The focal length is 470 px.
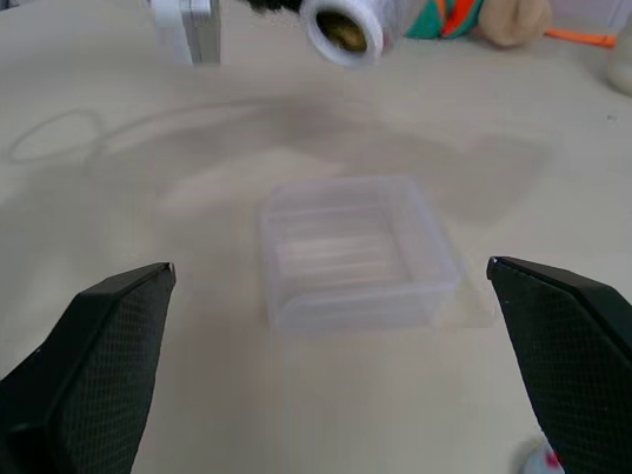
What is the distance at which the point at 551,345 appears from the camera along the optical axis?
0.081 meters

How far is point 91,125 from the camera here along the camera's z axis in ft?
1.454

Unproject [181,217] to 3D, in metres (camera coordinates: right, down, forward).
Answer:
(-0.103, -0.016, 0.355)

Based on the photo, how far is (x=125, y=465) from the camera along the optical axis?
0.236 ft

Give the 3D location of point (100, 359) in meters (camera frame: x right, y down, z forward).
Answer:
(-0.031, 0.017, 0.065)

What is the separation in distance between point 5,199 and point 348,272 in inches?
11.07

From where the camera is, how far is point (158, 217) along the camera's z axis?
0.354 m

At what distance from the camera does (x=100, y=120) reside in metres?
0.449

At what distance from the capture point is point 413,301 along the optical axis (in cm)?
29.0

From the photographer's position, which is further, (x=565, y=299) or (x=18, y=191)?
(x=18, y=191)

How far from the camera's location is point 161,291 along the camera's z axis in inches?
3.71

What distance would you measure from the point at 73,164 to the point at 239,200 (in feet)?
0.519

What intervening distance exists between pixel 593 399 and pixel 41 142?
0.471 metres

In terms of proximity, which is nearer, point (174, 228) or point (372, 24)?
point (372, 24)

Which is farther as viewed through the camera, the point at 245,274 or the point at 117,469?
the point at 245,274

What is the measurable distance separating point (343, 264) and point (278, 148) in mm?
149

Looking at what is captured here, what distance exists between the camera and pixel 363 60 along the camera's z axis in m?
0.261

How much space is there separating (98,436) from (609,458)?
0.072 metres

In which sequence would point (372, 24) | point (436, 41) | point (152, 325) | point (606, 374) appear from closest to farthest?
point (606, 374)
point (152, 325)
point (372, 24)
point (436, 41)

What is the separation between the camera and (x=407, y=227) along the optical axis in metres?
0.353

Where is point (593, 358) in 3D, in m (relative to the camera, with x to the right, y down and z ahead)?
(0.041, 0.018, 0.070)

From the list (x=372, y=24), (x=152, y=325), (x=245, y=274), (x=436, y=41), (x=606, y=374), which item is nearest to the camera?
(x=606, y=374)
